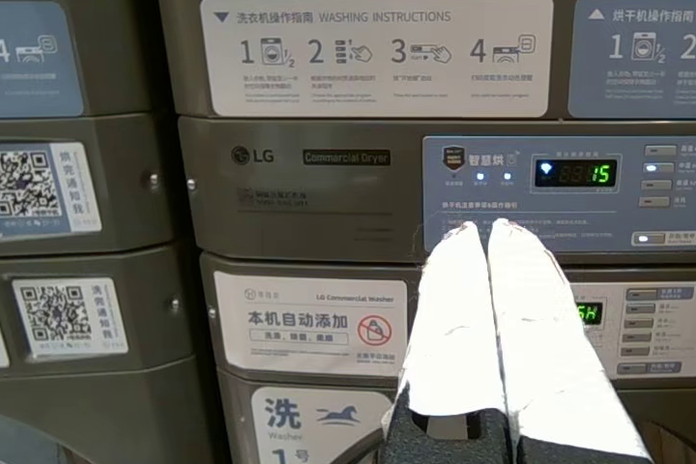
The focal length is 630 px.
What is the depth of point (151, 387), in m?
0.675
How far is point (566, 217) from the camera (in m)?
0.557
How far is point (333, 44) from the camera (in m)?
0.511
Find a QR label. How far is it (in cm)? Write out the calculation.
Pixel: (68, 305)
Endpoints: (22, 318), (120, 315)
Apparent size = √((120 - 22)² + (318 - 315)²) = 98 px
Actual size ≈ 9.6 cm
Distance = focal length × actual size / apparent size = 630 × 9.6 / 98 = 61.7 cm
